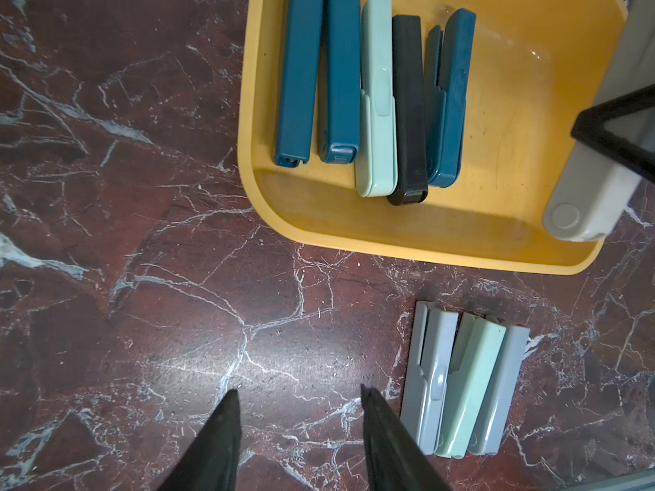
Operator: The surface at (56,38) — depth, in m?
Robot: The camera is 0.171 m from the surface at (56,38).
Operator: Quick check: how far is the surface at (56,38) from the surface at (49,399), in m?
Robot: 0.240 m
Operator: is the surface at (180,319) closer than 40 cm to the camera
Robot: yes
